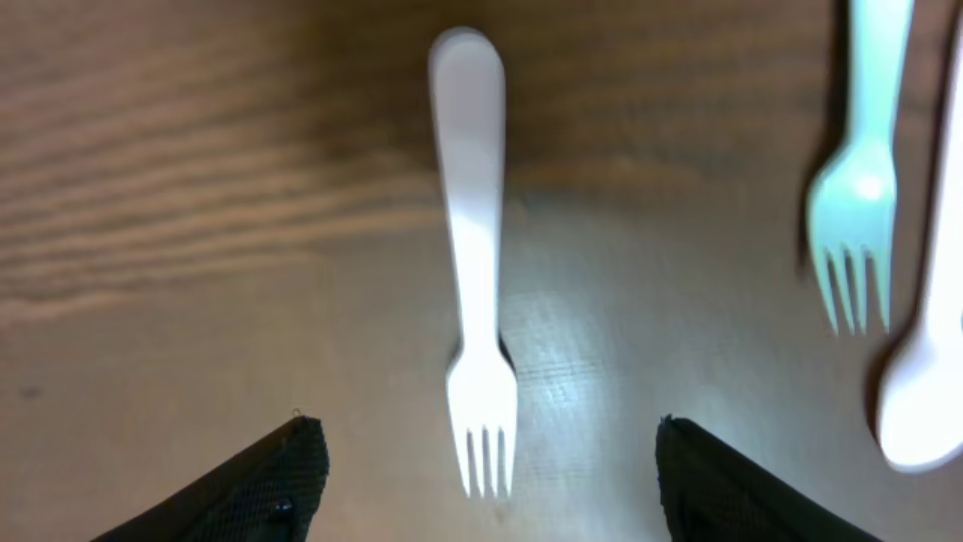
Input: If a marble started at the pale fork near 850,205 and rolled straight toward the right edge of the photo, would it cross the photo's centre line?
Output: no
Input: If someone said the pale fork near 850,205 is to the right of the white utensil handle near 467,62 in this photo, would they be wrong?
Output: no
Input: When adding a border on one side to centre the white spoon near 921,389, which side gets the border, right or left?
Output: right
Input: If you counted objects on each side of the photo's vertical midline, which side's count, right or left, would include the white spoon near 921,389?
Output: right
